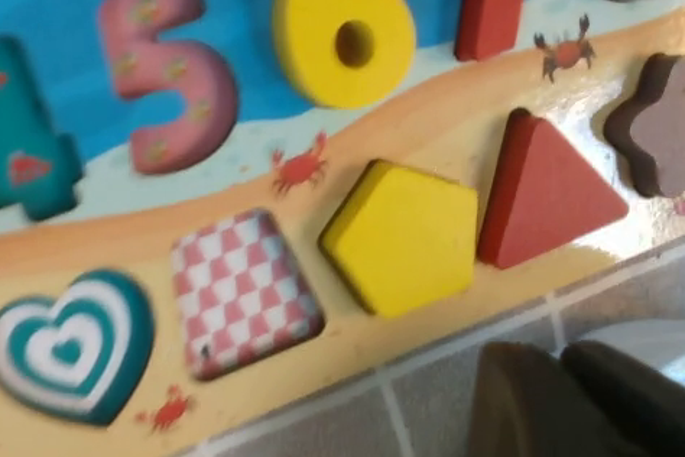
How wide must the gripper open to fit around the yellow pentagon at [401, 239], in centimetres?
3.5 centimetres
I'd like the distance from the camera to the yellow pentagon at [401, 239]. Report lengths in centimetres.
19.8 centimetres
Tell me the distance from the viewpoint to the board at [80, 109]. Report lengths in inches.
7.3 inches
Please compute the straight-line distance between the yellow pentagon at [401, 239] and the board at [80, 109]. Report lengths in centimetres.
7.7 centimetres
